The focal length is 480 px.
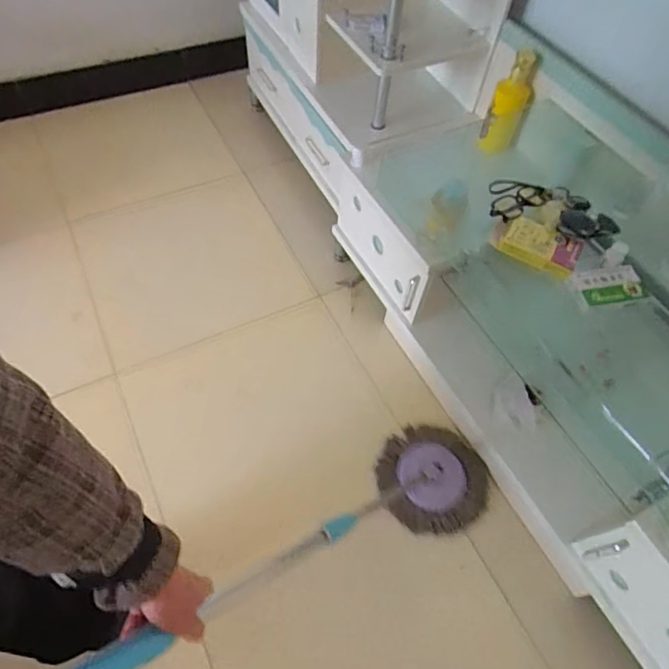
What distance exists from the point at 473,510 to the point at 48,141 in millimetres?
1735

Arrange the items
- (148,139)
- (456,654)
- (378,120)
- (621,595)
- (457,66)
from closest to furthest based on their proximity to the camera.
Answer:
(621,595)
(456,654)
(457,66)
(378,120)
(148,139)

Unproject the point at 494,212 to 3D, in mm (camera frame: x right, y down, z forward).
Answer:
(294, -223, 886)

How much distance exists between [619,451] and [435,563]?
0.451 m

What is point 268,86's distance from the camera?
1437mm

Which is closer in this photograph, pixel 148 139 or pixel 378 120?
pixel 378 120

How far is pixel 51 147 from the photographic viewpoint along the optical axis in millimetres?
1626

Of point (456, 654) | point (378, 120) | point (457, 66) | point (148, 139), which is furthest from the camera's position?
point (148, 139)

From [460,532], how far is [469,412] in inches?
10.93

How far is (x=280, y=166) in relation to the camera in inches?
59.33

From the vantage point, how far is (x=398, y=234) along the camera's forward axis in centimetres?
109.8

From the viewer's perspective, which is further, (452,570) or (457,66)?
(457,66)

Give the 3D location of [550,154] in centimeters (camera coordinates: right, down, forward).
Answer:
(51.4, -42.7, 114.5)

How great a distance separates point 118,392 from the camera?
122.7 cm

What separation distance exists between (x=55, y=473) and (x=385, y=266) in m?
0.996

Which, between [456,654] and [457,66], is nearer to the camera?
[456,654]

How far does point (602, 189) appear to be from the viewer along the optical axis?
3.570 ft

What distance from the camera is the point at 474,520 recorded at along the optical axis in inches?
43.53

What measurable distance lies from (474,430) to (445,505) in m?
0.198

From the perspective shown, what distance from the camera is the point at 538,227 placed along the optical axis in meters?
0.870

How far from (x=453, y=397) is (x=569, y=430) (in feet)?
0.936

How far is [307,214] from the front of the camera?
1.461 meters

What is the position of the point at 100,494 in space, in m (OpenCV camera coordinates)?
(-0.171, 0.117, 0.352)
